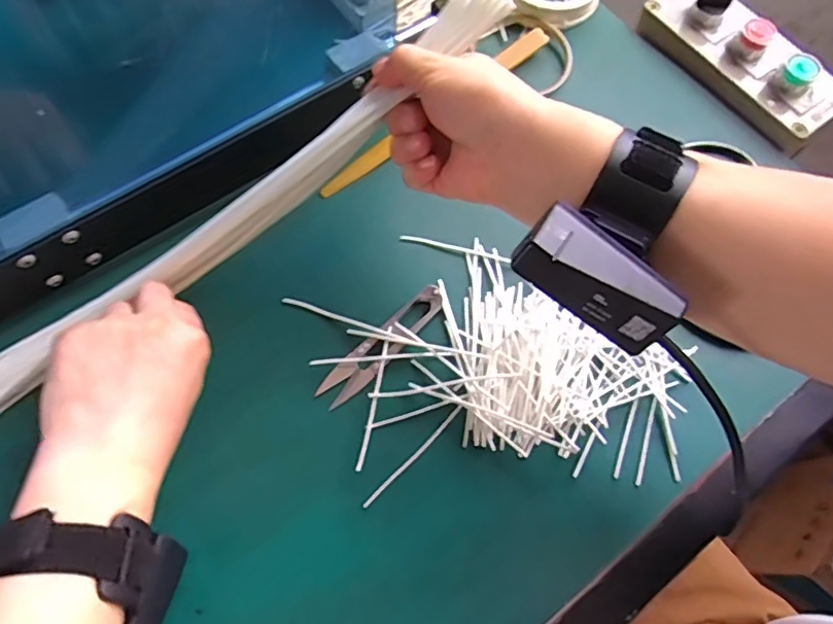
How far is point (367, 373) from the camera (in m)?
0.37
